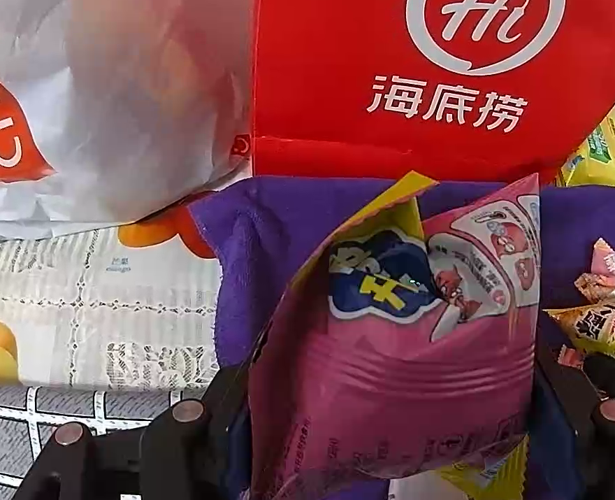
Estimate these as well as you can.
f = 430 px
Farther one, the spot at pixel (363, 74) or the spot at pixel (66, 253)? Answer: The spot at pixel (66, 253).
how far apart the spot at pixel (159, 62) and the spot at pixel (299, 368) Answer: Just about 173 millimeters.
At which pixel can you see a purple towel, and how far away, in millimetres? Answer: (246, 261), 227 millimeters
